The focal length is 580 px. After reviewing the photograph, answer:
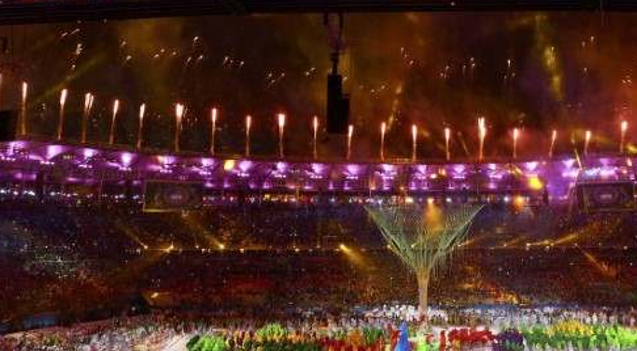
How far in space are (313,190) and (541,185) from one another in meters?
21.7

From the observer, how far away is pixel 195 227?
5293 cm

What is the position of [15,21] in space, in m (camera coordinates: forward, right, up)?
(9.67, -4.68, 2.42)

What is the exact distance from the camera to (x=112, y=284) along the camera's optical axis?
44.8 m

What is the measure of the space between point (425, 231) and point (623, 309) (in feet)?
60.4

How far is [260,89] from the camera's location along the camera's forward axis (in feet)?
156

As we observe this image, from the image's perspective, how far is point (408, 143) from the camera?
54.7m

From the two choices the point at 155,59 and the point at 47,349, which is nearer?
the point at 47,349

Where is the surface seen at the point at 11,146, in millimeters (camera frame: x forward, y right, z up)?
(35068, -17054, 1704)

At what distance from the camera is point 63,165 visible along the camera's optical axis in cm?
4466

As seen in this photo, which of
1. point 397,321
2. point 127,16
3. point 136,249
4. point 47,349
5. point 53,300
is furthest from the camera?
point 136,249

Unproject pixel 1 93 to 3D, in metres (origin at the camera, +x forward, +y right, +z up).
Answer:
(38.29, -19.20, 5.08)

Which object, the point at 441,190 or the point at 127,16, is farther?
the point at 441,190

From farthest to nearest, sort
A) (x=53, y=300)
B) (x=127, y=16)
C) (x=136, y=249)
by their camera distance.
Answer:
(x=136, y=249)
(x=53, y=300)
(x=127, y=16)

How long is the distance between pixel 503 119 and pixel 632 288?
56.0 feet

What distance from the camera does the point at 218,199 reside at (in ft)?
185

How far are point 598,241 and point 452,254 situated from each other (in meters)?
12.5

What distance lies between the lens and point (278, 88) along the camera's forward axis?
47.4 m

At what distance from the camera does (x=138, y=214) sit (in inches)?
2077

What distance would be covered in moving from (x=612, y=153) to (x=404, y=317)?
19822mm

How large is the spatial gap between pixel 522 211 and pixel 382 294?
56.2 feet

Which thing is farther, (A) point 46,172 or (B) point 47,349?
(A) point 46,172

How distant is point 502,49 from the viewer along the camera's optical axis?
42407 mm
